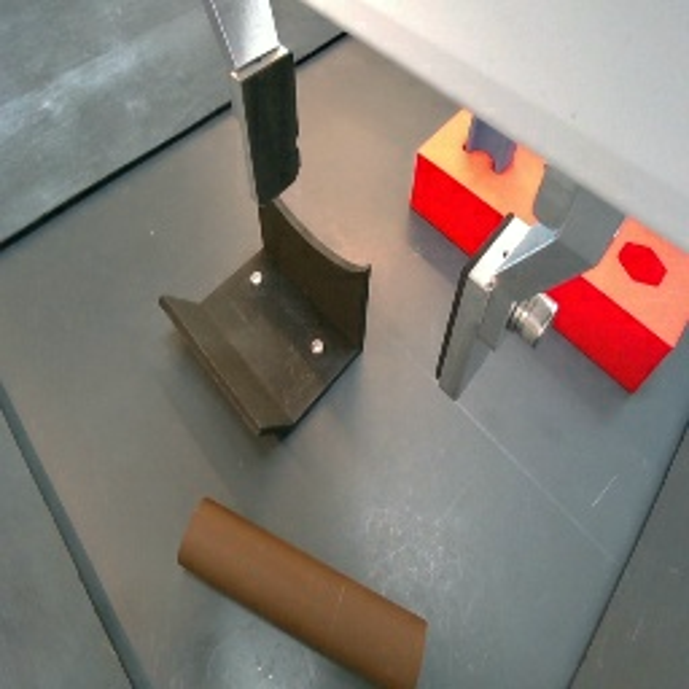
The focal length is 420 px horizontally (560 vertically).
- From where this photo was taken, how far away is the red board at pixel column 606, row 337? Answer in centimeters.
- The camera is 32.4 cm from the red board at pixel column 606, row 337.
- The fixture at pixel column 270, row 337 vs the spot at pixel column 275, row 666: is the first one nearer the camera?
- No
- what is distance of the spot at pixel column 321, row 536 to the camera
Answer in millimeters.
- It's roughly 281 mm from the lens.
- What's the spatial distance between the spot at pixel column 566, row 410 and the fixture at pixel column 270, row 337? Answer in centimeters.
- Just about 23.6 cm.
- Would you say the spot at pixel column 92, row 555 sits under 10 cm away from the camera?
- No
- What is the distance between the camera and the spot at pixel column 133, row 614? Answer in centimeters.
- Roughly 25.9 cm from the viewpoint.
